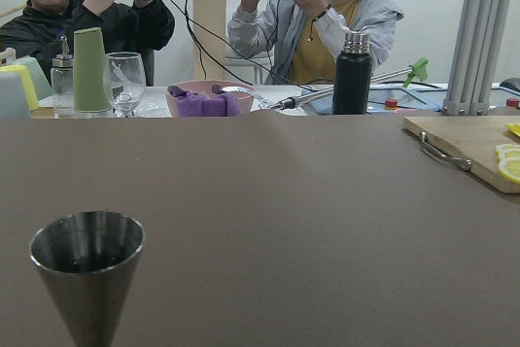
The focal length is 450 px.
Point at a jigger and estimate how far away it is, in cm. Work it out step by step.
Location: (86, 254)
Edge pixels: (38, 270), (126, 295)
Span in pixels = sqrt((126 - 38)**2 + (295 - 270)**2) = 91 px
Actual span ~ 3.8 cm
Distance from the camera = focal length * actual span / span in pixels = 450 * 3.8 / 91 = 18.8 cm
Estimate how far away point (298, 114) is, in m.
1.077
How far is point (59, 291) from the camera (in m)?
0.178
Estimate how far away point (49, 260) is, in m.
0.194
